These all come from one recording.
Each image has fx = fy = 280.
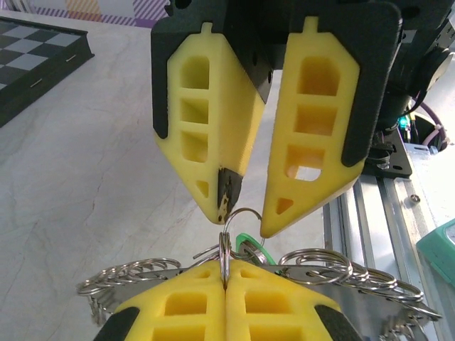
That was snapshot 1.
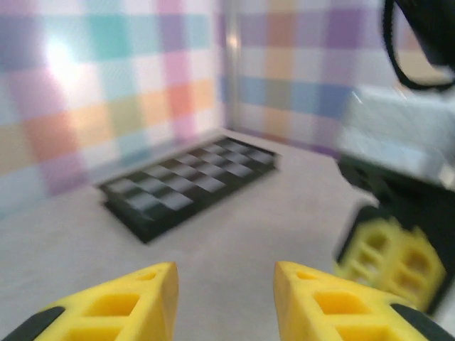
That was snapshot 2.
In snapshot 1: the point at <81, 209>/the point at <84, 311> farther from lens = the point at <81, 209>
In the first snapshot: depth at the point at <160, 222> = 28 cm
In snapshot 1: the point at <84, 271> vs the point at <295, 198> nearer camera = the point at <295, 198>
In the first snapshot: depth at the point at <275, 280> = 8 cm
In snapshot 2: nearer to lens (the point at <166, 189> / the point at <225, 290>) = the point at <225, 290>
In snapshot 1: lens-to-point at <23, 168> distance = 32 cm
